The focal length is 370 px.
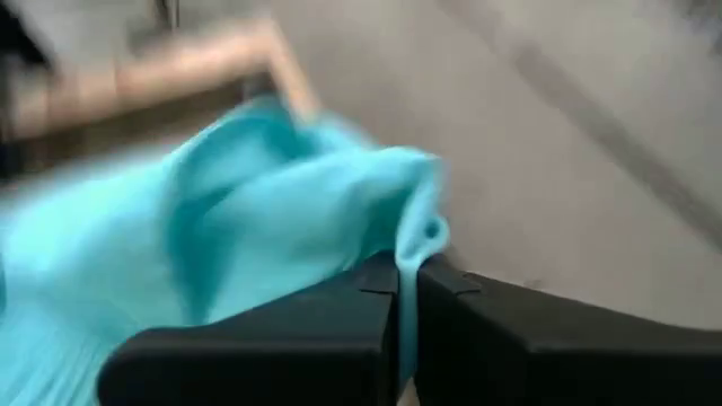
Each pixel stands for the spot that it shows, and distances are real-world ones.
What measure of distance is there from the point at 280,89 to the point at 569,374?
0.464 meters

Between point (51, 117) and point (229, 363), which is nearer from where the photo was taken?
point (229, 363)

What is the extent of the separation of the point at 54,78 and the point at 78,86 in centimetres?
4.4

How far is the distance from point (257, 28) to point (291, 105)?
161 mm

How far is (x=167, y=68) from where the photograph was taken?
47.4 cm

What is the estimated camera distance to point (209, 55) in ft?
1.593

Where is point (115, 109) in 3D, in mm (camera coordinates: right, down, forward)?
(-297, -114, 439)

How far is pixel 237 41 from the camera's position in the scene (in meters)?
0.501

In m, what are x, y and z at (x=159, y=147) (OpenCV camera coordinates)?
(-0.230, -0.065, 0.416)

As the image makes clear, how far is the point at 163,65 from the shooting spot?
477 millimetres

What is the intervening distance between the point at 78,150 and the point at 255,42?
0.254 m

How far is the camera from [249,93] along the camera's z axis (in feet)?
1.484

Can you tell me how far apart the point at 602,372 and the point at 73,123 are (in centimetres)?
54.6

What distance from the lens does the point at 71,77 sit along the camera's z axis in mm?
474

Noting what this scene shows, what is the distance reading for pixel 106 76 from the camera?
1.552ft

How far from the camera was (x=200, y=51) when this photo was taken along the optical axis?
1.617 ft

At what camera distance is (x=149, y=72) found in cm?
46.9

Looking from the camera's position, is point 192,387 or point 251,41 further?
point 251,41

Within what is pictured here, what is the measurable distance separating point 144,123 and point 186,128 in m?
0.053

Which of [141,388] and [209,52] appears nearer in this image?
[141,388]

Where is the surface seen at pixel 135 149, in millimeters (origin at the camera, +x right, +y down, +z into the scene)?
(-257, -63, 415)
